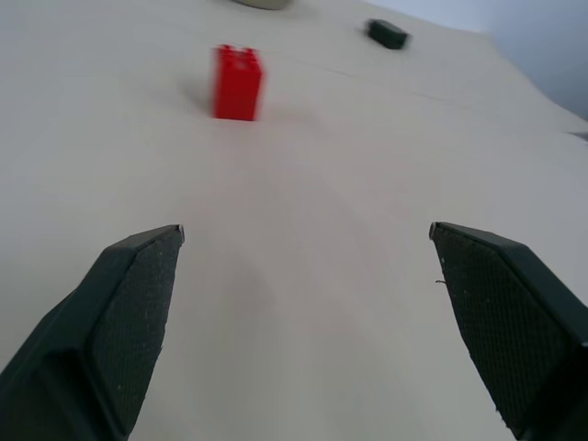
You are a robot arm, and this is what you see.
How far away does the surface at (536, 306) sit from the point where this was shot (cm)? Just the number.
6.2

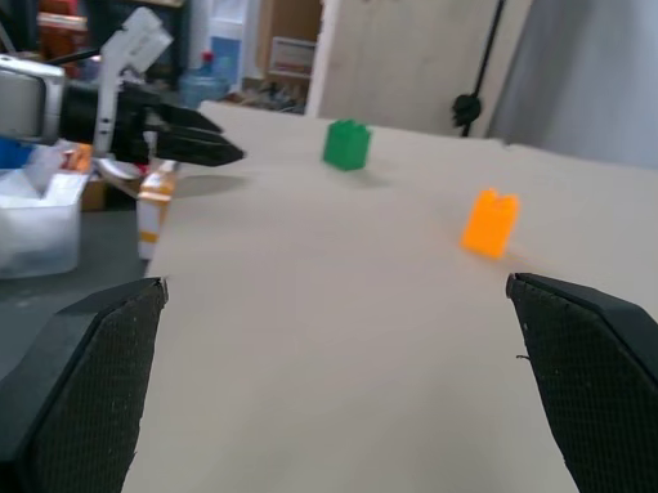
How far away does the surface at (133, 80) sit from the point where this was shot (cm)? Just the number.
40.5

